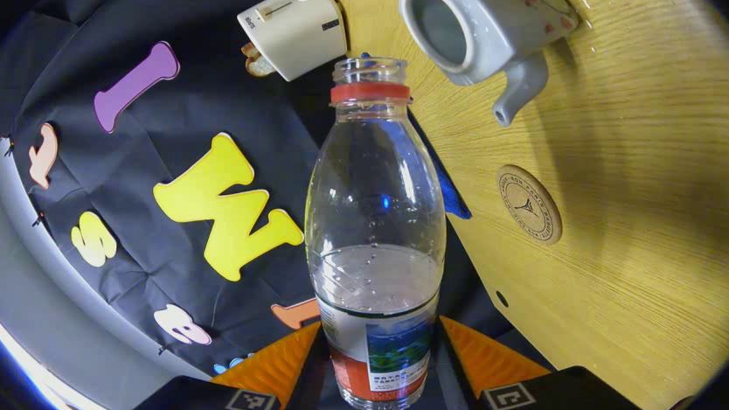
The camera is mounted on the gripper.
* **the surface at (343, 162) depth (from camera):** 95 mm
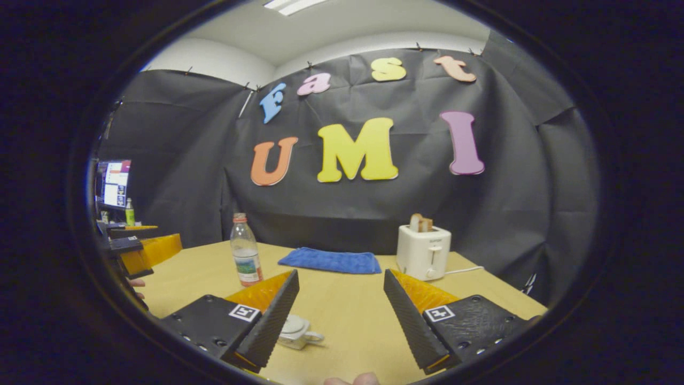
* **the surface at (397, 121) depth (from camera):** 642 mm
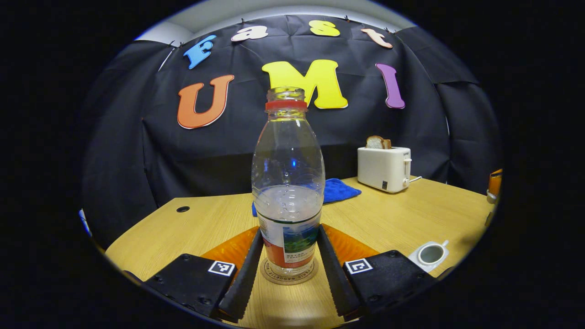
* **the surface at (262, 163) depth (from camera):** 93 mm
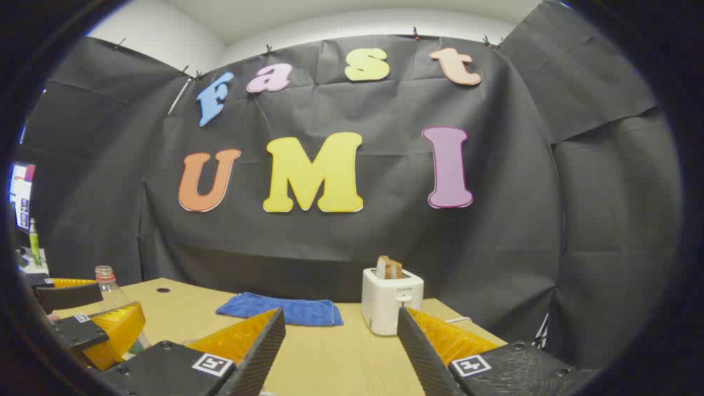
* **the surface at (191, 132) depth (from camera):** 886 mm
